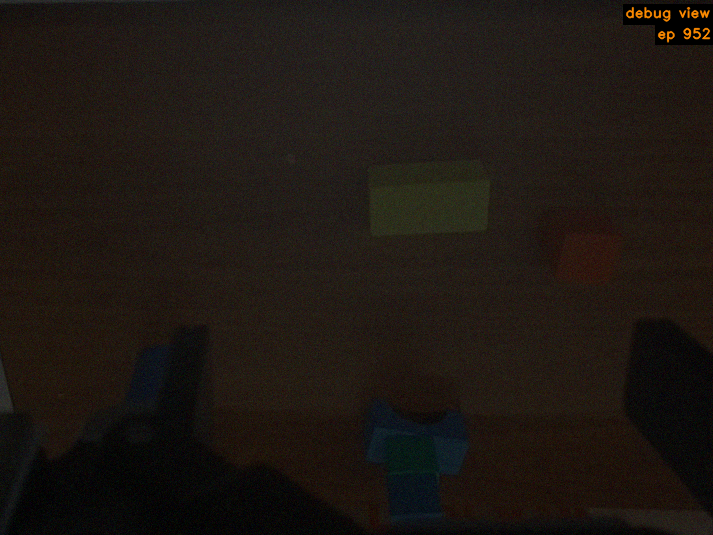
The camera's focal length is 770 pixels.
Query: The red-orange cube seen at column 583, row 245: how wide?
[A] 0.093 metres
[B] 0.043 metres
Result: B
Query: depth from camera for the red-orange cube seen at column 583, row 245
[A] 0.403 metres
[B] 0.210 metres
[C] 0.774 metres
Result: A
